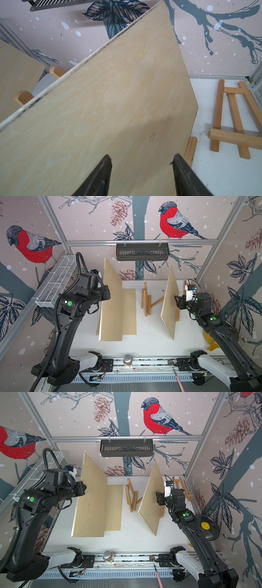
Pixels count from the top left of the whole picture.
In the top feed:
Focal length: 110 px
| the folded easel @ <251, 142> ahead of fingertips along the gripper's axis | 14.8 cm |
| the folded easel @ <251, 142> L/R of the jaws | Right |
